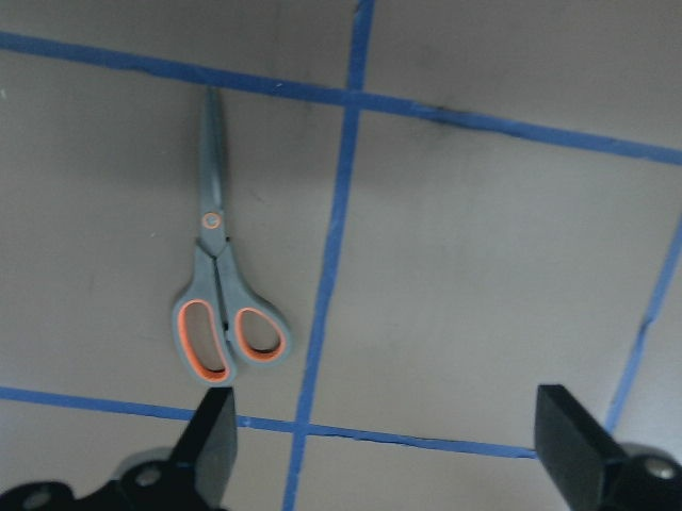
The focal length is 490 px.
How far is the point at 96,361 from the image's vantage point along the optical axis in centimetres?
35.2

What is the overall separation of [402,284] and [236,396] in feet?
0.486

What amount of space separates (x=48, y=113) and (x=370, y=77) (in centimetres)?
19.9

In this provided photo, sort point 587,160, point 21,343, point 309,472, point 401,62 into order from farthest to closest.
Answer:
point 309,472, point 21,343, point 587,160, point 401,62

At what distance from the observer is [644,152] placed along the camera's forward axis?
0.324 metres

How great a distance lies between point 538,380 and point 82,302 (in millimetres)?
334

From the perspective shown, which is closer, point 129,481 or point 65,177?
point 129,481

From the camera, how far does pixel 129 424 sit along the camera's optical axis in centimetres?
36.6

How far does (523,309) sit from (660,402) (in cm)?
14.3

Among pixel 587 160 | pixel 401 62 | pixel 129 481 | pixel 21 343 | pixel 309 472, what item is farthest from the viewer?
pixel 309 472

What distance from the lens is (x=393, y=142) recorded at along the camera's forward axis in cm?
31.5

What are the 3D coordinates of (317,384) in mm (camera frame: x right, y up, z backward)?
(-21, -96, -364)

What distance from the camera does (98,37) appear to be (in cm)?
29.1

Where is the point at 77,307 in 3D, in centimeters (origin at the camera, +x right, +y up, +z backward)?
(-18.5, -3.6, -34.0)

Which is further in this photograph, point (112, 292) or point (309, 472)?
point (309, 472)

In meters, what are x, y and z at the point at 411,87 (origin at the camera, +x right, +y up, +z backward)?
(0.041, 0.104, -0.307)

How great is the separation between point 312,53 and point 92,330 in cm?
24.0

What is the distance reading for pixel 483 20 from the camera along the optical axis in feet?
0.977

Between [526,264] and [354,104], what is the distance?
16.2 centimetres

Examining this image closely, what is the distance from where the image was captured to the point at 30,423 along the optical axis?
1.191 feet

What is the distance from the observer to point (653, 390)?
379 mm

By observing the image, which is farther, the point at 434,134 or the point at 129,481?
the point at 434,134

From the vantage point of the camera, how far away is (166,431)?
14.51 inches
